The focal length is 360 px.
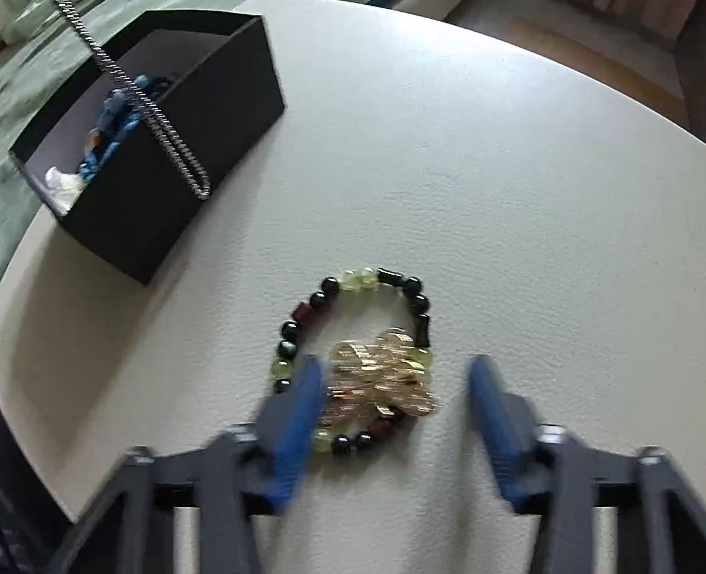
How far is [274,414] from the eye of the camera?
0.09 meters

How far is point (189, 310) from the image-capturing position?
0.450 feet

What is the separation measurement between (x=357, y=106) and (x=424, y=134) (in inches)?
1.53

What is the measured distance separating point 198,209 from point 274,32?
0.488 ft

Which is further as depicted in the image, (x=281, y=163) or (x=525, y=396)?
(x=281, y=163)

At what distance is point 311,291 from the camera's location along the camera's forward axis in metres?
0.14

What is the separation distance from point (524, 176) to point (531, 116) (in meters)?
0.04

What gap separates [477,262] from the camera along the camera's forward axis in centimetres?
13.2

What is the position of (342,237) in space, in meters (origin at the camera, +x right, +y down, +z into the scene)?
(-0.004, -0.019, 0.142)

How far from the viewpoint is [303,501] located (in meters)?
0.11

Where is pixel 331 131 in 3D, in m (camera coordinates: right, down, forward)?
(-0.011, -0.074, 0.162)

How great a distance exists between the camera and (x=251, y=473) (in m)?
0.07

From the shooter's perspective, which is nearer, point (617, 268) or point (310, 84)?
point (617, 268)

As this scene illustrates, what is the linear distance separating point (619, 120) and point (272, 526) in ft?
0.85

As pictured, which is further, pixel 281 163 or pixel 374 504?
pixel 281 163

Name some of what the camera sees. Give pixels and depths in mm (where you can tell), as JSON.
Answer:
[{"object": "chain", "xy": [112, 64]}, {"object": "black jewelry box", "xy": [200, 134], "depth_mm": 131}, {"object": "white table", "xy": [506, 164], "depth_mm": 146}, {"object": "gold brooch", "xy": [382, 379], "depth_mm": 114}, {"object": "beaded bracelet", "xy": [330, 299]}]

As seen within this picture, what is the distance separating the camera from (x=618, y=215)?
13.1 centimetres

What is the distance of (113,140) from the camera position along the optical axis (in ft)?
0.43
